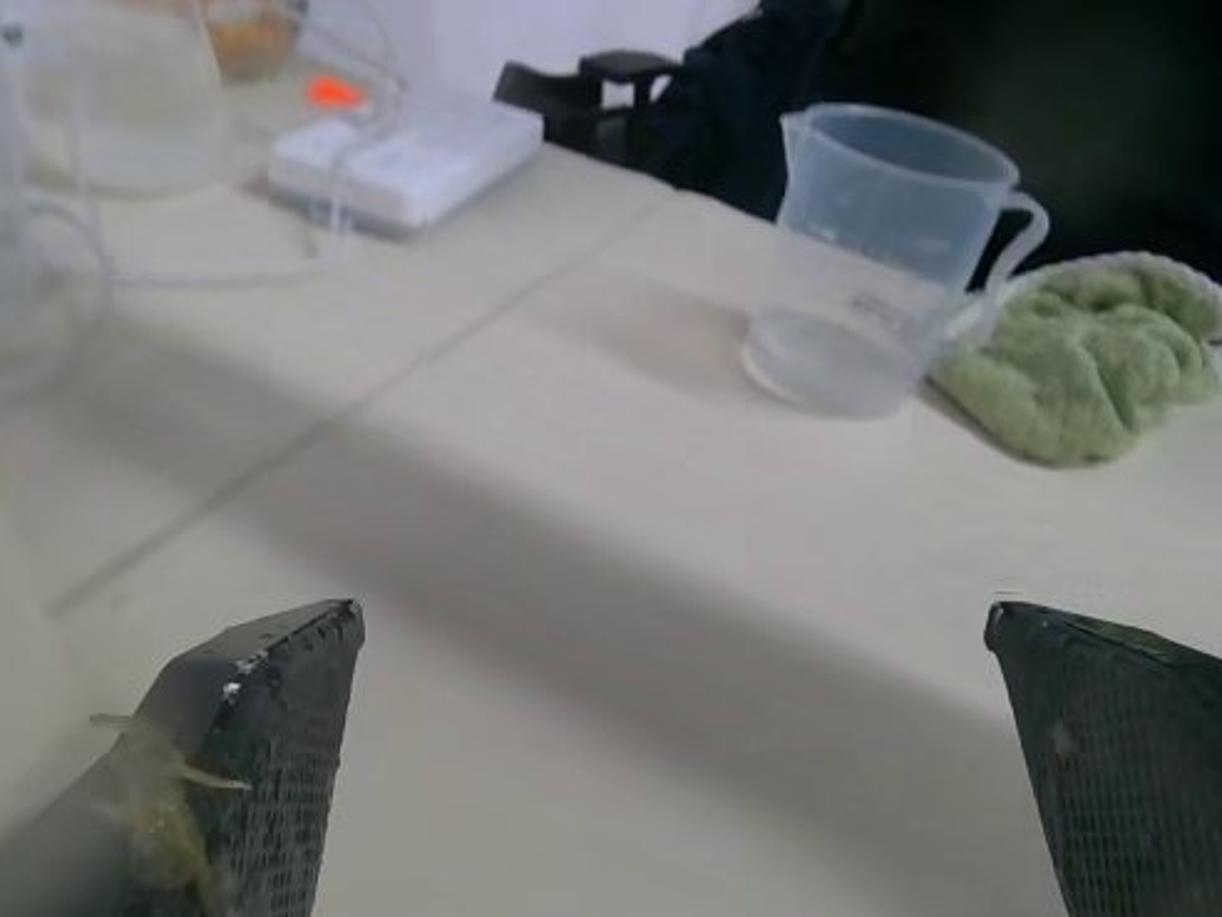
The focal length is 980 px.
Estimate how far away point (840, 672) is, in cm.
30.8
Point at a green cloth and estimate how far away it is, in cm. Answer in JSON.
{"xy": [1089, 356], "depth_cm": 43.8}
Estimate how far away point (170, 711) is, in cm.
6.6
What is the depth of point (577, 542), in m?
0.330
